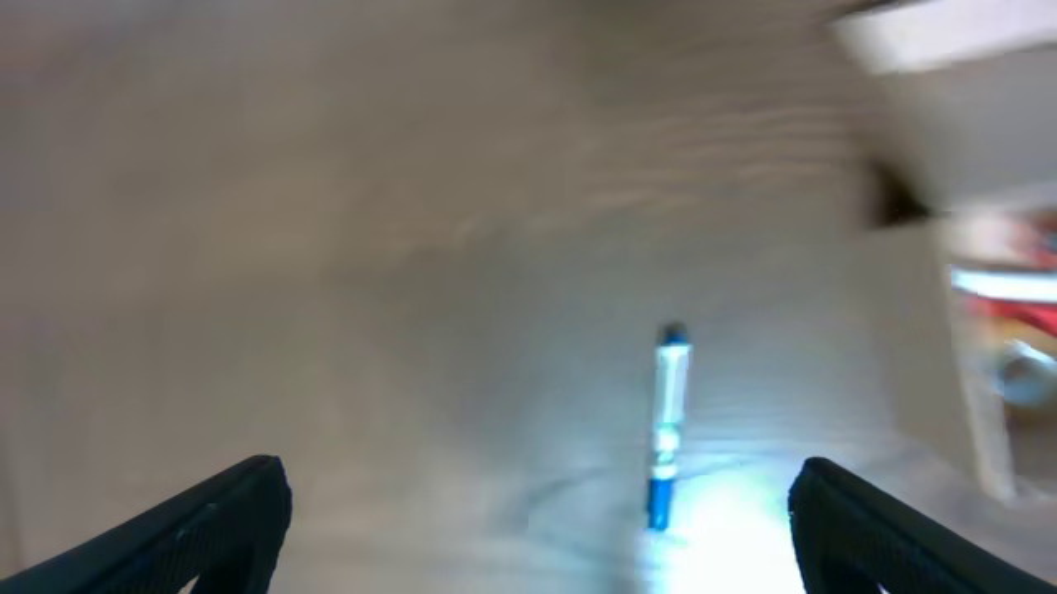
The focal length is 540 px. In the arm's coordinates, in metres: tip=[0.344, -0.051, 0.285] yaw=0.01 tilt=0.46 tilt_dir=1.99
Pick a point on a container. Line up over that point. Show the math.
Container: at (975, 297)
Spot straight below the gripper: (609, 330)
Gap right in the image ≈ 0.229 m
Gap up in the image ≈ 0.028 m
Image right, in the arm's axes = (cos(yaw), sin(yaw)) = (cos(0.01), sin(0.01)) = (1.000, 0.010)
Image up, in the arm's axes = (-sin(yaw), cos(yaw)) = (-0.010, 1.000)
Move = gap right · image right + gap up · image up = 0.229 · (1.000, 0.010) + 0.028 · (-0.010, 1.000) = (0.229, 0.030) m
Goal = tip + move = (0.344, -0.051) + (0.229, 0.030) = (0.573, -0.021) m
Length of the move = √(0.229² + 0.030²) = 0.231 m
Already lined up (within 0.02 m)? 0.231 ≥ 0.02, so no
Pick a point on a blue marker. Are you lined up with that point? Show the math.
Blue marker: at (664, 424)
Spot straight below the gripper: (609, 330)
Gap right in the image ≈ 0.040 m
Gap up in the image ≈ -0.066 m
Image right, in the arm's axes = (cos(yaw), sin(yaw)) = (cos(0.01), sin(0.01)) = (1.000, 0.010)
Image up, in the arm's axes = (-sin(yaw), cos(yaw)) = (-0.010, 1.000)
Move = gap right · image right + gap up · image up = 0.040 · (1.000, 0.010) + (-0.066) · (-0.010, 1.000) = (0.041, -0.066) m
Goal = tip + move = (0.344, -0.051) + (0.041, -0.066) = (0.385, -0.117) m
Length of the move = √(0.041² + (-0.066)²) = 0.078 m
Lined up (within 0.02 m)? 0.078 ≥ 0.02, so no
